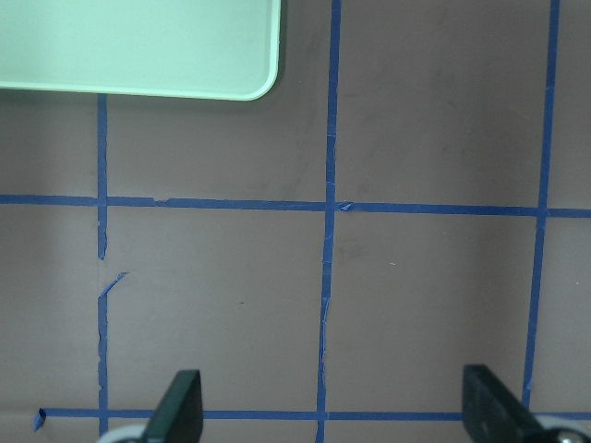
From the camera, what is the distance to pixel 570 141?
46.8 cm

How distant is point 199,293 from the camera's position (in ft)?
1.535

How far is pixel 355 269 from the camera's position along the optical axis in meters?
0.473

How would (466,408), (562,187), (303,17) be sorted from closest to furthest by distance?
(466,408) < (303,17) < (562,187)

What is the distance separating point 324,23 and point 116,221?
302 mm

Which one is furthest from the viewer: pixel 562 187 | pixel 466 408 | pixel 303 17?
pixel 562 187

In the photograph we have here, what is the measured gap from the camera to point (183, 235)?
46.1 centimetres

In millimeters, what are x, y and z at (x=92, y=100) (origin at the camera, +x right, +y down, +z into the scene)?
(-211, -127, 443)

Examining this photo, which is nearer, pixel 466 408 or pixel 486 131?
pixel 466 408

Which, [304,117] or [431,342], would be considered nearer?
[304,117]

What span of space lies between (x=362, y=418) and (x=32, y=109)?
19.26 inches

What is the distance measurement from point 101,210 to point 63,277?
0.084 m

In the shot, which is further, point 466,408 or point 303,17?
point 303,17

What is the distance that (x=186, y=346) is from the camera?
473 mm

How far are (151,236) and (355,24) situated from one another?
0.310 metres

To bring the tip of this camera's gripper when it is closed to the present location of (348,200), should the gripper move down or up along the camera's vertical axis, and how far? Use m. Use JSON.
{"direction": "up", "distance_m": 0.082}

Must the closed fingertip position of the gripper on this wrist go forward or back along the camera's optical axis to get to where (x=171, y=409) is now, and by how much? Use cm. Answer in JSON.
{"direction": "back", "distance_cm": 4.2}

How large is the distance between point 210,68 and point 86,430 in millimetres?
420

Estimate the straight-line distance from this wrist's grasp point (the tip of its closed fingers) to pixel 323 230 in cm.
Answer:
31.1

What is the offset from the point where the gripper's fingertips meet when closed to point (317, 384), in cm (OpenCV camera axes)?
(1.1, 12.4, 32.3)

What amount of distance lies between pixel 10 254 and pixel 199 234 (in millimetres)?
201

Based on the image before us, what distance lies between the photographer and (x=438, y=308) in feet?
1.577

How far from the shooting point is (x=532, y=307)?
0.485 m

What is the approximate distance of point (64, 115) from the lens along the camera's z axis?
443 millimetres

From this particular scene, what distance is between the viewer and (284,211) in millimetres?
463

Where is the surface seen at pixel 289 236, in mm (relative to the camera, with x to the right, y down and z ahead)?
(-8, 15, 466)

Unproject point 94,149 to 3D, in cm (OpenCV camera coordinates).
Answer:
(-21.2, -7.7, 44.8)
